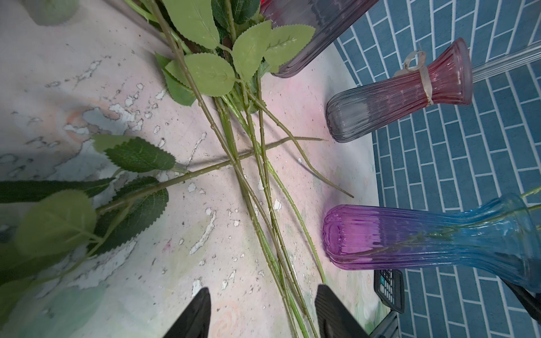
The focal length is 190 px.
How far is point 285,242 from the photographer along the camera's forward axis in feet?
0.83

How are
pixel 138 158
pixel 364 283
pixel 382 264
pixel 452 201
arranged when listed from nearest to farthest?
pixel 138 158 → pixel 382 264 → pixel 364 283 → pixel 452 201

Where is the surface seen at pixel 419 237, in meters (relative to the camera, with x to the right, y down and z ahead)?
(0.213, 0.068, 0.258)

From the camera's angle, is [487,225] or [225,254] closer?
[225,254]

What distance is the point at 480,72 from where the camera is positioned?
0.63 meters

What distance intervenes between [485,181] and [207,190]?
2.741ft

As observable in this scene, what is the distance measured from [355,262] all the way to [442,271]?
539 millimetres

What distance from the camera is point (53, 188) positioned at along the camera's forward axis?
0.10m

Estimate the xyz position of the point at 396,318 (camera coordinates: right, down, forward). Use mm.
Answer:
(459, 429, 649)

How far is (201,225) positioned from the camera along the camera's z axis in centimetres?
16.9

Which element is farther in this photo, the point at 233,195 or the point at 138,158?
the point at 233,195

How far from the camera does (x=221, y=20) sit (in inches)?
6.45

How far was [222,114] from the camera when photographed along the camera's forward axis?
0.630 ft

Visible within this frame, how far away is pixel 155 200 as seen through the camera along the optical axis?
0.453 ft

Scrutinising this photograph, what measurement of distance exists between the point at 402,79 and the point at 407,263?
0.29 m

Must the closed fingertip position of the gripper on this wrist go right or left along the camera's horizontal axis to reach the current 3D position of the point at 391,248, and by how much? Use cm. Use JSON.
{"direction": "right", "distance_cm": 18.8}

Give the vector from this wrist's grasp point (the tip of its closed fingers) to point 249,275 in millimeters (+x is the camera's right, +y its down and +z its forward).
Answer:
(-14, 39, 108)

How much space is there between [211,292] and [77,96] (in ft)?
0.54

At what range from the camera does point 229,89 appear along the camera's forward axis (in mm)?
174

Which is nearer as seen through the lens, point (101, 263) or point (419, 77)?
point (101, 263)

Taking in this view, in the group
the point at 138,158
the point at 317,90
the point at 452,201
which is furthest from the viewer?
the point at 452,201

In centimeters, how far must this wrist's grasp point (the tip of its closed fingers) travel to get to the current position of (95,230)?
9.8

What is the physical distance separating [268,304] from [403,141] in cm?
81.7

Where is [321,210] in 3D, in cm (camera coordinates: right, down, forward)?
(10.6, 4.5, 34.5)

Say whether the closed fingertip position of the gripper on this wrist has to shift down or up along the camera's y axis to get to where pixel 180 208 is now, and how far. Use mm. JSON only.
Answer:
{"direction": "up", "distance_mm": 32}

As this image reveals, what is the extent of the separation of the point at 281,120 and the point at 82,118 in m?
0.22

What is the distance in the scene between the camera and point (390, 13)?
1.612 ft
